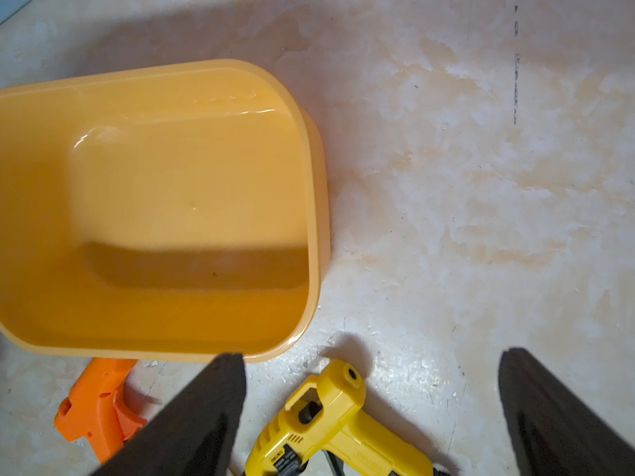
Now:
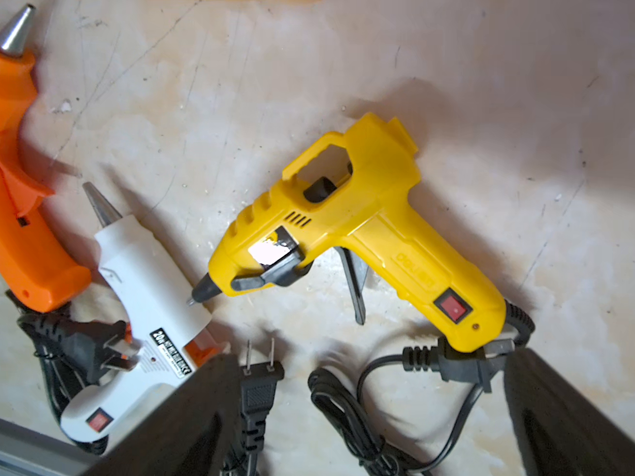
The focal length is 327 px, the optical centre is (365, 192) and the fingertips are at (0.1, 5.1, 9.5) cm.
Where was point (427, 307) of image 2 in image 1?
out of view
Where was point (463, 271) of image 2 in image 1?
[400, 457]
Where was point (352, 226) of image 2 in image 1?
[328, 439]
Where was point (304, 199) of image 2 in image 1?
[298, 422]
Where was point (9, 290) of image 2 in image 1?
out of view
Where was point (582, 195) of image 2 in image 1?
[467, 392]
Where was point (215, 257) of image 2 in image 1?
[248, 463]
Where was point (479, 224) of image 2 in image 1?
[411, 415]
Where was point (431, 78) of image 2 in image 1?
[365, 332]
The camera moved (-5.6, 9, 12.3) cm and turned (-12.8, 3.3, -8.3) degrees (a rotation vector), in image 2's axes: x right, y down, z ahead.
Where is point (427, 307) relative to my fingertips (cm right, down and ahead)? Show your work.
Match in image 1: out of view, so can't triangulate
Estimated depth ≈ 15.8 cm
Right of the camera ≈ 3.0 cm
Down from the camera ≈ 5.2 cm
From the fingertips = (right, down, depth) − fingertips = (3.0, 5.2, 15.8) − (0.1, 5.1, 9.5) = (2.9, 0.1, 6.3) cm
Would the fingertips close on that exact spot? no
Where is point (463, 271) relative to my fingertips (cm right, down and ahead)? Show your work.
Match in image 1: (400, 457)
Lens distortion: small
Corrected for the turn = (400, 457) rotated by (12.8, -3.3, 8.3) degrees = (349, 354)
Disparity in x = 349 − 463 = -114 px
Pixels from centre = 349 − 365 = -16 px
Depth = (focal length × move right − pixels from centre × move ahead) ÷ disparity = (327 × (-5.6) − (-16) × 12.3) ÷ (-114) = (-1831.2 − (-196.8)) ÷ (-114) = -1634.4 ÷ (-114) = 14.3 cm
Right of the camera ≈ 4.2 cm
Down from the camera ≈ 3.2 cm
From the fingertips = (right, down, depth) − fingertips = (4.2, 3.2, 14.3) − (0.1, 5.1, 9.5) = (4.1, -1.9, 4.8) cm
Would the fingertips close on that exact spot? no
